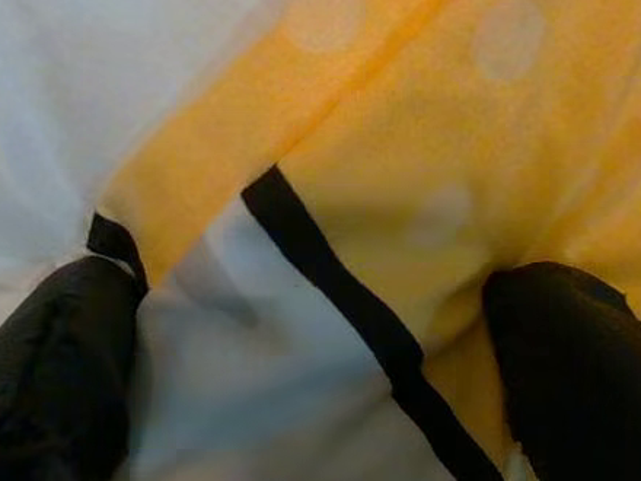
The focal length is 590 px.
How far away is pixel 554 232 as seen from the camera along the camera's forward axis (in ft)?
0.310

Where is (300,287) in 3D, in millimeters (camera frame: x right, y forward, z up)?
(-3, 85, -7)

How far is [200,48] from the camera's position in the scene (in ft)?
0.294

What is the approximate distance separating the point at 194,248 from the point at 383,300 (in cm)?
2.9

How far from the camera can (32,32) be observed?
90 millimetres

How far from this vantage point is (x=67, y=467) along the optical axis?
0.062 m

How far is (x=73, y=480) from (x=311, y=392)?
1.39 inches

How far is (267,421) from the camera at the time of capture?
0.284 ft

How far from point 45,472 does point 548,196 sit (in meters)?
0.077

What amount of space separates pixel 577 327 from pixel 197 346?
52mm

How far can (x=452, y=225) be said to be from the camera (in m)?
0.088

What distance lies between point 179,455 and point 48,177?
49mm

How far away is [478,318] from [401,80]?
3.9 centimetres

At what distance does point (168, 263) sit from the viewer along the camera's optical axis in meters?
0.088

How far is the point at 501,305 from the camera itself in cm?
9.0

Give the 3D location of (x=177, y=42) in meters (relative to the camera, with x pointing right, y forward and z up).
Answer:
(-0.022, 0.090, 0.031)

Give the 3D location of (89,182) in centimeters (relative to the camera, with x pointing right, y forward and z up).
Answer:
(-3.7, 9.3, 0.9)

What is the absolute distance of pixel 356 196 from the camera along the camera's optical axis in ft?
0.269

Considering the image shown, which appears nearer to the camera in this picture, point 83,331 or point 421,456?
point 83,331
